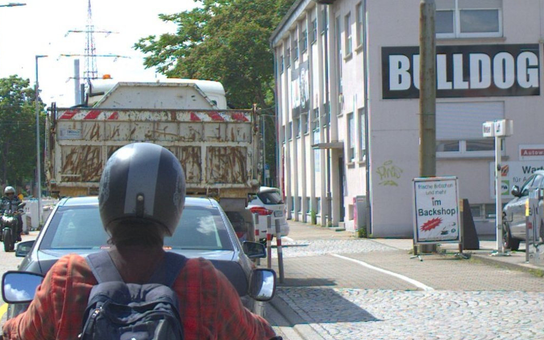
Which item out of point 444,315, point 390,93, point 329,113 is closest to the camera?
point 444,315

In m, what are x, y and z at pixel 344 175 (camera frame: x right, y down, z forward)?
(2.48, 0.19, 63.66)

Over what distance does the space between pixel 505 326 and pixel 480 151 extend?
103 ft

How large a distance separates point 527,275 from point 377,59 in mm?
25248

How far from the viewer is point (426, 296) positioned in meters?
23.7

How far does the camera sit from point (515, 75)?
164ft

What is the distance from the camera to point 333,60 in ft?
220

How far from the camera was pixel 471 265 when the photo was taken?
31.5m

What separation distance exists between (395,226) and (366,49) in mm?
8122

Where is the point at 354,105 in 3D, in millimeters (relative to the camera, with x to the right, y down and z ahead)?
(2656, -2043, 59513)

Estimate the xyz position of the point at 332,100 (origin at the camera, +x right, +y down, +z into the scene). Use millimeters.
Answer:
(2204, -2502, 67011)

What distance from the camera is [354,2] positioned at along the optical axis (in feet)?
190

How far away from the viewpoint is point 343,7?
59.7m

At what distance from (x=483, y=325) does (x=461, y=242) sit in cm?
1544

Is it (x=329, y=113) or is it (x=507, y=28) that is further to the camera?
(x=329, y=113)

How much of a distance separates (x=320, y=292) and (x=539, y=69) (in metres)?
25.8

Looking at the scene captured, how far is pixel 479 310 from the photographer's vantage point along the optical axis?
2156 cm

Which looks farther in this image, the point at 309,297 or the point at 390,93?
the point at 390,93

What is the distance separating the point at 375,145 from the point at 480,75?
14.5 feet

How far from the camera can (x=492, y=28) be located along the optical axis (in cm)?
5022

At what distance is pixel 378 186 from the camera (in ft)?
172

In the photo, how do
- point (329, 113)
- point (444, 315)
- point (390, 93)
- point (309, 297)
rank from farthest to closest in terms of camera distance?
point (329, 113) → point (390, 93) → point (309, 297) → point (444, 315)

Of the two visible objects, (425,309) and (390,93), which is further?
(390,93)
